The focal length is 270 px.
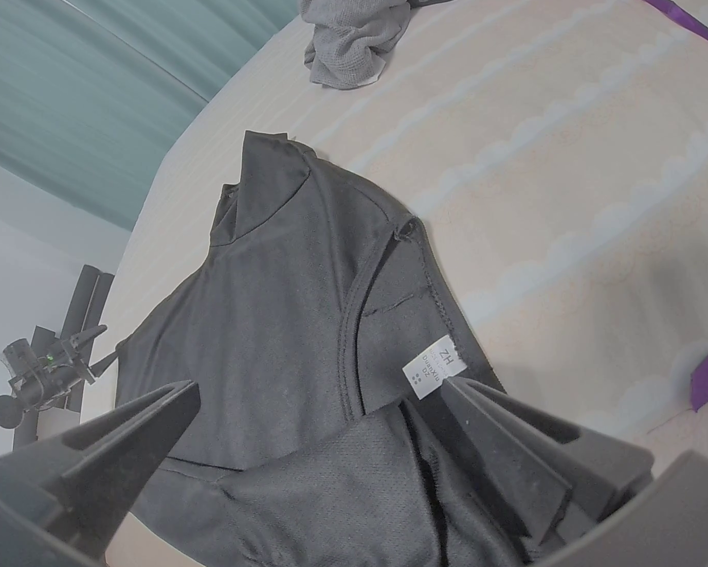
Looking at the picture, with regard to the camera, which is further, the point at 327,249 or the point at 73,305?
the point at 73,305

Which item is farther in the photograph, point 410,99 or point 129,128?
point 129,128

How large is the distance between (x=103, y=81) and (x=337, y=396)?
2028 millimetres

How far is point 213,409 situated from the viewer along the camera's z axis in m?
0.208

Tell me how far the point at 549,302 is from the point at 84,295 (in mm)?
2605

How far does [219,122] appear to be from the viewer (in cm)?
62.7

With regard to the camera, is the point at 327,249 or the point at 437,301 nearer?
the point at 437,301

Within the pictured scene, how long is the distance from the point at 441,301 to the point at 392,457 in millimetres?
79

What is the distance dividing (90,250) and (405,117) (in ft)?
9.124

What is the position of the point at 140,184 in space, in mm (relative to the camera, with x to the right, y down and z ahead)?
(-1693, -764, 1609)

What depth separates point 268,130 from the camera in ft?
1.188

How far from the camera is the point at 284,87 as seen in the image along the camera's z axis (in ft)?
1.327

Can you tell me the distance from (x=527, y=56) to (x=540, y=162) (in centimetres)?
11.3

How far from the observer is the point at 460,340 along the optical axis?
130 mm

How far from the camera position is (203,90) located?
3.703ft

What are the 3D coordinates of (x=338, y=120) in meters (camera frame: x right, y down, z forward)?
(-0.013, -0.176, 0.257)

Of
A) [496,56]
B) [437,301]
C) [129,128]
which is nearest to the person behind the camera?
[437,301]

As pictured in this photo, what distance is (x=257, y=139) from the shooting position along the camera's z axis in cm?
25.7

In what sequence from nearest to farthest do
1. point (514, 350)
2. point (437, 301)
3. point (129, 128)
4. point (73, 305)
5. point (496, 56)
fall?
1. point (514, 350)
2. point (437, 301)
3. point (496, 56)
4. point (129, 128)
5. point (73, 305)

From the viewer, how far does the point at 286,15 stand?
89.8cm

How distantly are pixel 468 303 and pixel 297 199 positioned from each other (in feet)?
0.564

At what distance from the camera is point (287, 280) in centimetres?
21.2

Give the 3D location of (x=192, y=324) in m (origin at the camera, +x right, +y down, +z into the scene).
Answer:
(-0.184, 0.052, 0.272)
